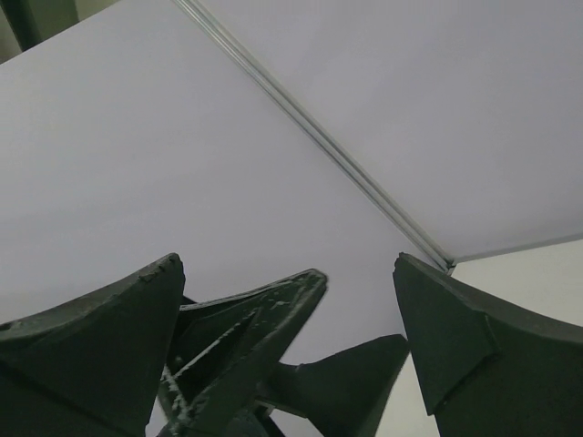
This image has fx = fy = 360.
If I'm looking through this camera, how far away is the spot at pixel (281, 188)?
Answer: 778 millimeters, roughly.
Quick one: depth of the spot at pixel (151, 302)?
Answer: Close to 114 millimeters.
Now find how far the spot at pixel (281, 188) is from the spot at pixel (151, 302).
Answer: Around 671 millimeters.
